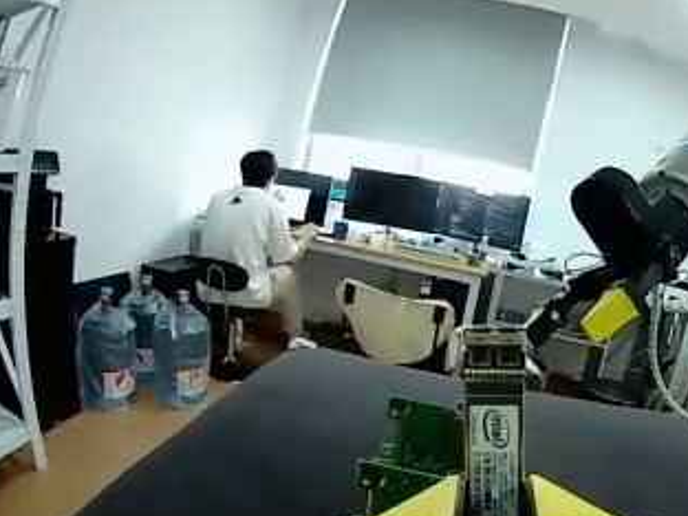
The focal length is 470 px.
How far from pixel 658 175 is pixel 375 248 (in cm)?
226.8

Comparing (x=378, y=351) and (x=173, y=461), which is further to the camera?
(x=378, y=351)

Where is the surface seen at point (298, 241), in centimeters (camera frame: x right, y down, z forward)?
(-24.4, -8.9, 248.1)

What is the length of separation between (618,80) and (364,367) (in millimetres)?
2899

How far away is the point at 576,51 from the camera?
2656 millimetres

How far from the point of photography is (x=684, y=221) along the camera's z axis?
338mm

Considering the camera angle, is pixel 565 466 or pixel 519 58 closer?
pixel 565 466

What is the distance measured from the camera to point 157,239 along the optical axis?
257.9cm

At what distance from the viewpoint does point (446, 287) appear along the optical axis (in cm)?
253.9

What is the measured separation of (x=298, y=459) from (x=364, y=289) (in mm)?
1435

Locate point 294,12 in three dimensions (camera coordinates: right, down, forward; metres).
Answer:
(-0.508, -1.865, 3.235)

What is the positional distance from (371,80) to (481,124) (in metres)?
0.863

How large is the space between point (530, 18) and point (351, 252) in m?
2.019

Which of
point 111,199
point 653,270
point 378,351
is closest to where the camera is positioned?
point 653,270

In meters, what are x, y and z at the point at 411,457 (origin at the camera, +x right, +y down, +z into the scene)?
(0.035, 0.118, 0.256)

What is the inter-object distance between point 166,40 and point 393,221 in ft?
5.961

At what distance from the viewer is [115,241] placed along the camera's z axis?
2269 mm

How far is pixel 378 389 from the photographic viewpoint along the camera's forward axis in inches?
25.24

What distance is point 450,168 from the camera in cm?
302.0

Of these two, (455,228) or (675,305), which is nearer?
(675,305)

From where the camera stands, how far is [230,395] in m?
0.557

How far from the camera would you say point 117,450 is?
1.489 meters

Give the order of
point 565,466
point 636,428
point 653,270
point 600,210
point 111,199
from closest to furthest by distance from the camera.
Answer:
1. point 653,270
2. point 600,210
3. point 565,466
4. point 636,428
5. point 111,199
